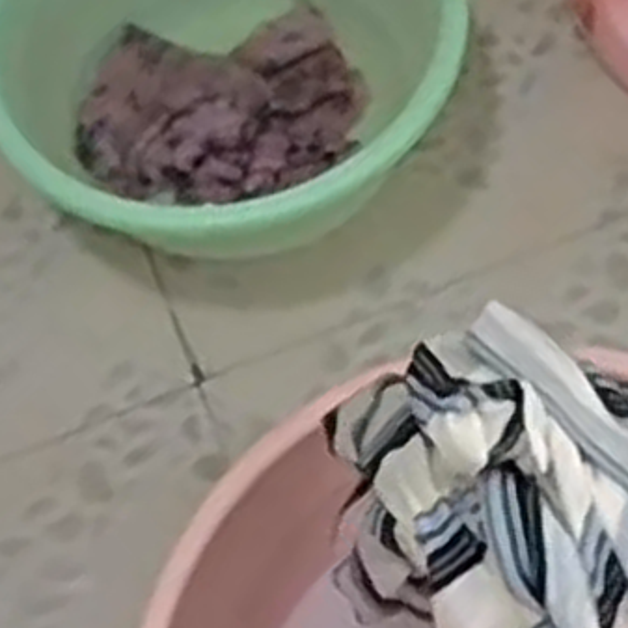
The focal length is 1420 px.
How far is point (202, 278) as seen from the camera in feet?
2.64

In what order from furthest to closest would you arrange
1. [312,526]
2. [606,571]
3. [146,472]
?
[146,472]
[312,526]
[606,571]

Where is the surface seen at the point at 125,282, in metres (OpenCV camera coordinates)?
(-0.106, -0.018, 0.803)

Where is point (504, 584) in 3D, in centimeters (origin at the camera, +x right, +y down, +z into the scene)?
(5.5, 7.7, 41.4)

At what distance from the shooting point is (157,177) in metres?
0.81

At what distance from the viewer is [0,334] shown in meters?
0.80

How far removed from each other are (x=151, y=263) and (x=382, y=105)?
0.17 meters

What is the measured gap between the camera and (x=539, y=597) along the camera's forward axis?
40.8 cm

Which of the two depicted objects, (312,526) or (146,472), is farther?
(146,472)

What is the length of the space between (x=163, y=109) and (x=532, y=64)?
0.23 metres

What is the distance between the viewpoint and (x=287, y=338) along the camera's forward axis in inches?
30.59

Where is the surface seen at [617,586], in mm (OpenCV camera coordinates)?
(86, 77, 408)

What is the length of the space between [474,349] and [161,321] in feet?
1.22

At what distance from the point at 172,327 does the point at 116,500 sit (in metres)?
0.10

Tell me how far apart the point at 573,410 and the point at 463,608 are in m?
0.07

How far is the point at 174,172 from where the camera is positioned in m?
0.80

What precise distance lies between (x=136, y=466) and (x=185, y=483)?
1.07 inches

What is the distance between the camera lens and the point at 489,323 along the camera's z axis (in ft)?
1.49

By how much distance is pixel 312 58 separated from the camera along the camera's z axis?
85.6 cm

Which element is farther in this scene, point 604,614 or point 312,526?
point 312,526

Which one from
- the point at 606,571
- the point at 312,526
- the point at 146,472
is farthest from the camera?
the point at 146,472

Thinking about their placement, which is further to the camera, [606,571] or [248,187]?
[248,187]

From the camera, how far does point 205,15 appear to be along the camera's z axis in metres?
0.86
